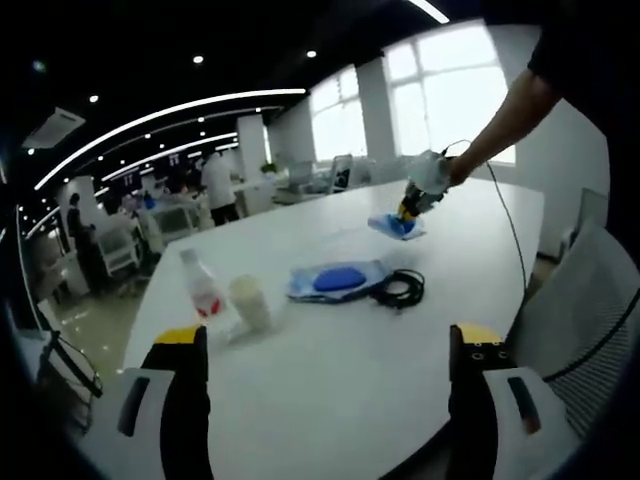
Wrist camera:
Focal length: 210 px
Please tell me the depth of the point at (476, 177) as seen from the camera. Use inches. 71.2
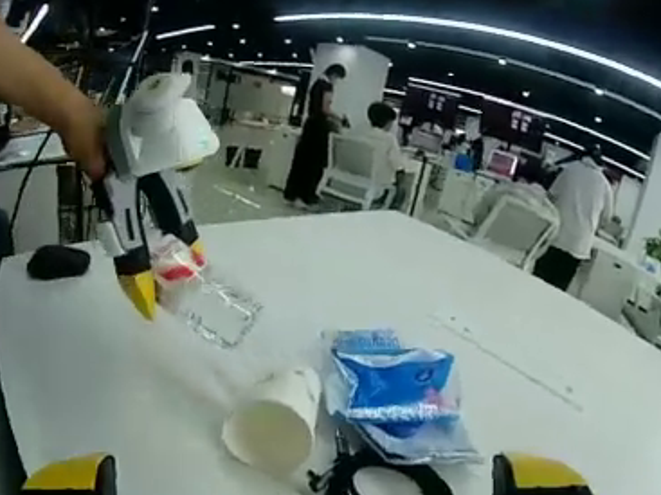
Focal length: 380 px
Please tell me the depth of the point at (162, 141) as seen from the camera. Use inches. 9.6
